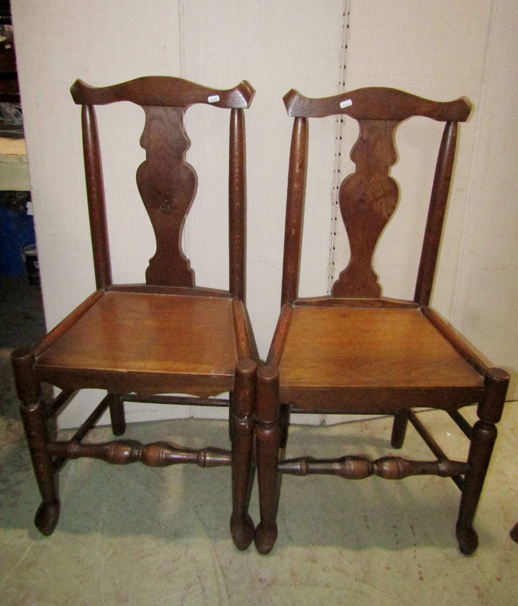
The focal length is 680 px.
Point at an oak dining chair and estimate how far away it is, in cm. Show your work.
Position in the image: (150, 312)
Edge pixels: (52, 531), (179, 80)
Size in pixels = √((179 - 52)² + (531 - 80)²) = 469 px
Actual size ≈ 103.5 cm
Depth = focal length × actual size / size in pixels = 680 × 103.5 / 469 = 150.1 cm
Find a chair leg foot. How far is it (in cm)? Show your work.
Position in the image: (47, 517)
Edge pixels: (42, 534), (53, 501)
Size in pixels = √((53 - 42)² + (534 - 501)²) = 35 px
Actual size ≈ 7.7 cm
Depth = focal length × actual size / size in pixels = 680 × 7.7 / 35 = 149.6 cm
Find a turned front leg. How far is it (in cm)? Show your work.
Position in the image: (243, 452)
Edge pixels: (239, 548), (245, 359)
Size in pixels = √((245 - 239)² + (548 - 359)²) = 189 px
Actual size ≈ 38.3 cm
Depth = focal length × actual size / size in pixels = 680 × 38.3 / 189 = 137.8 cm
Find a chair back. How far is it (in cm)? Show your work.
Position in the image: (164, 172)
Edge pixels: (152, 76), (181, 285)
Size in pixels = √((181 - 152)² + (285 - 76)²) = 211 px
Actual size ≈ 48.7 cm
Depth = focal length × actual size / size in pixels = 680 × 48.7 / 211 = 156.9 cm
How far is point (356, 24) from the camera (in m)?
1.562
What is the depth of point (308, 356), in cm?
141.9
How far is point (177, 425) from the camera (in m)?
1.916
